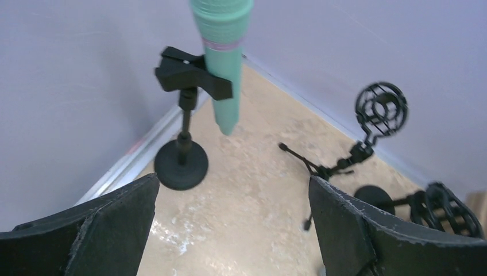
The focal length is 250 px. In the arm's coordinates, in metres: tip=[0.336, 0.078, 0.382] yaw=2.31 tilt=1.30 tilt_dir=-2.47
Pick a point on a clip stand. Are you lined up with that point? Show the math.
Clip stand: pixel (183, 75)
Going straight down, the gripper lands at: (194, 234)
Offset right in the picture ≈ -0.041 m
Offset up in the picture ≈ 0.114 m
Picture right, in the arm's axes = (cos(yaw), sin(yaw)) = (cos(2.31), sin(2.31)) = (-0.674, 0.739)
Picture up, in the arm's axes = (-sin(yaw), cos(yaw)) = (-0.739, -0.674)
Move = offset right * picture right + offset up * picture up = -0.041 * (-0.674, 0.739) + 0.114 * (-0.739, -0.674) = (-0.057, -0.107) m
Target = tip + move = (0.336, 0.078) + (-0.057, -0.107) = (0.279, -0.029) m
Length of the move = sqrt((-0.057)^2 + (-0.107)^2) = 0.121 m
Lined up (within 0.02 m)? 0.121 >= 0.02, so no
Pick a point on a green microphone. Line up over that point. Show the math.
Green microphone: pixel (222, 15)
Going straight down, the gripper lands at: (194, 234)
Offset right in the picture ≈ -0.016 m, ignoring height (the point only appears right of the landing spot because of the viewpoint)
Offset up in the picture ≈ 0.105 m
Picture right, in the arm's axes = (cos(yaw), sin(yaw)) = (cos(2.31), sin(2.31)) = (-0.674, 0.739)
Picture up, in the arm's axes = (-sin(yaw), cos(yaw)) = (-0.739, -0.674)
Move = offset right * picture right + offset up * picture up = -0.016 * (-0.674, 0.739) + 0.105 * (-0.739, -0.674) = (-0.067, -0.083) m
Target = tip + move = (0.336, 0.078) + (-0.067, -0.083) = (0.269, -0.005) m
Length of the move = sqrt((-0.067)^2 + (-0.083)^2) = 0.107 m
Lined up before the move (within 0.02 m)? 0.107 >= 0.02, so no
